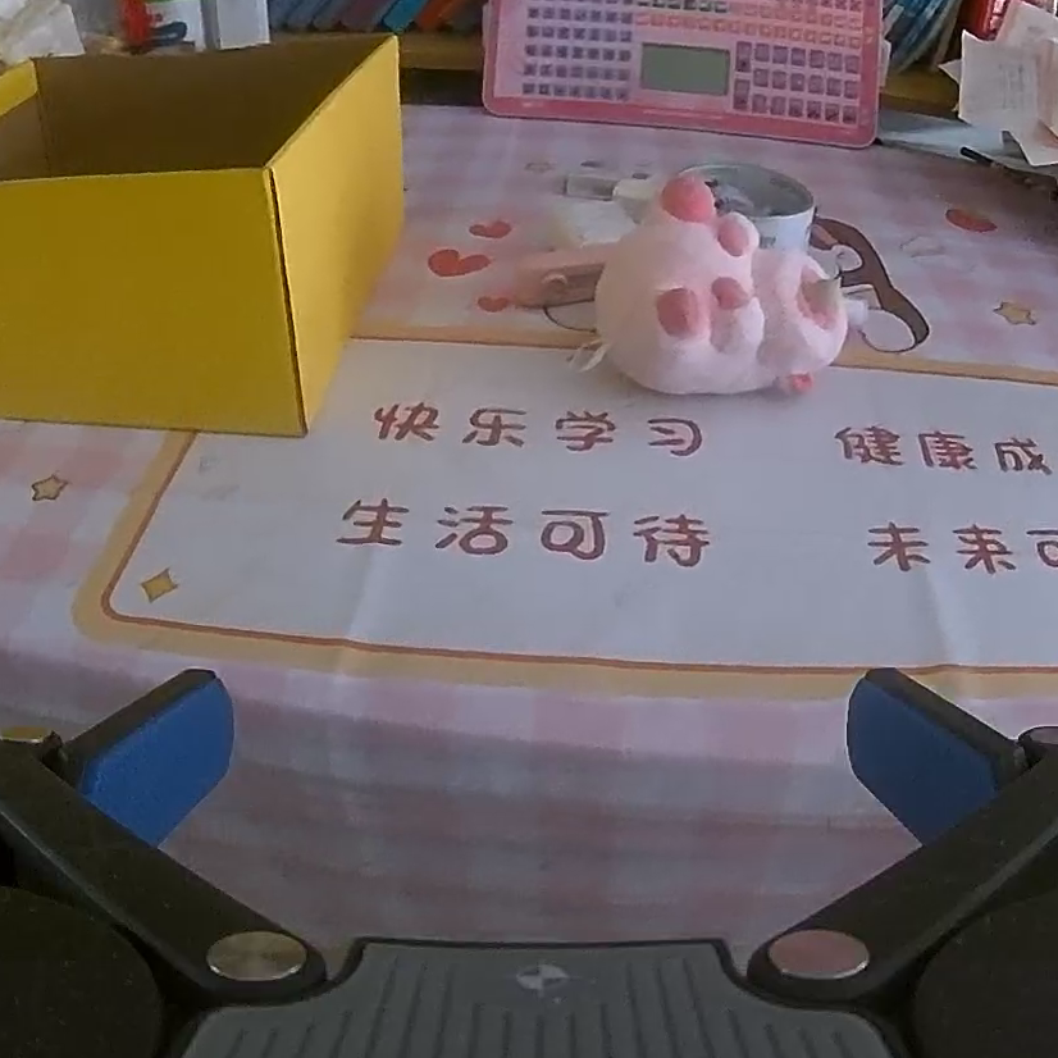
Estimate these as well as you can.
To reach the pink plush toy, does the yellow cardboard box seen at column 158, row 242 need to go left or right, judging by the image?

right

Would you say the pink plush toy is wider than 70 mm? Yes or no?

yes

